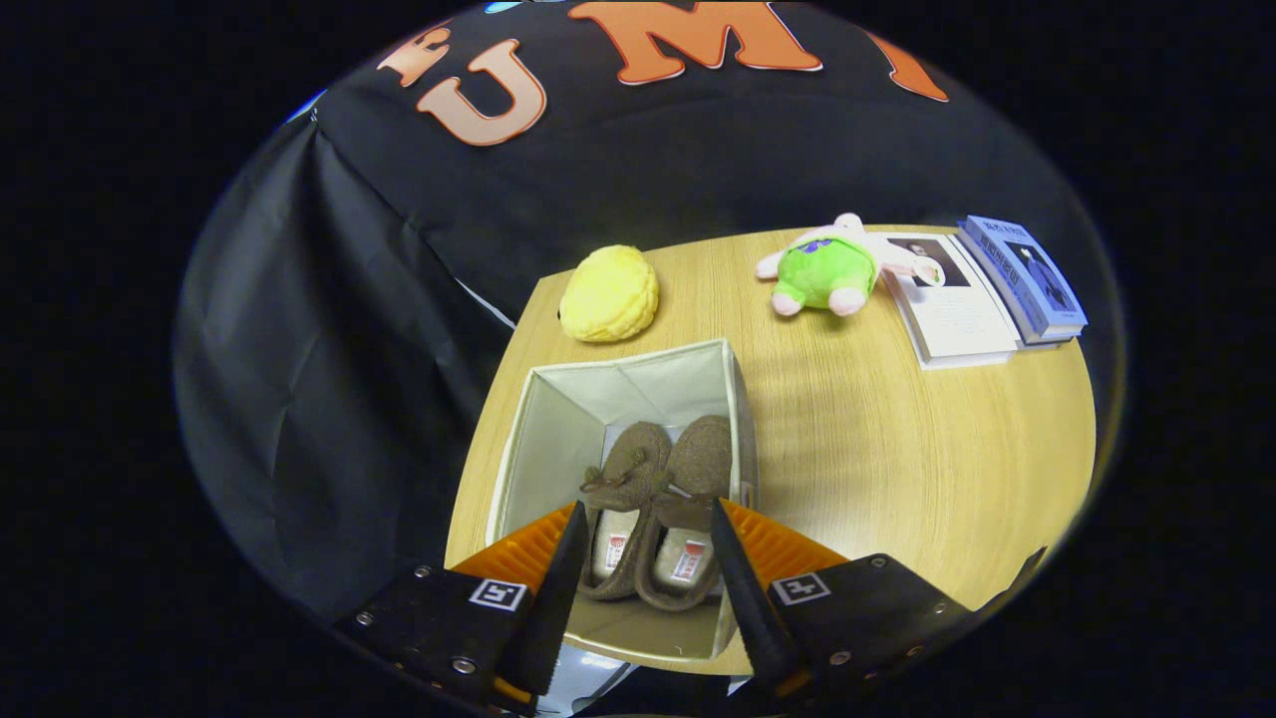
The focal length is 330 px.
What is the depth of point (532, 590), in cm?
7.1
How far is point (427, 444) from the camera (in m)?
0.72
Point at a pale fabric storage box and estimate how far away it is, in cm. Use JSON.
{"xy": [558, 409], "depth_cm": 30.8}
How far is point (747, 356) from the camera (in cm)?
41.6
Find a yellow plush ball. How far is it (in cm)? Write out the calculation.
Pixel: (611, 294)
Endpoints: (563, 294), (659, 294)
Size in the image = 659 − 563 = 96 px
Actual size ≈ 13.6 cm
Distance = focal length × actual size / size in the image = 330 × 13.6 / 96 = 46.8 cm
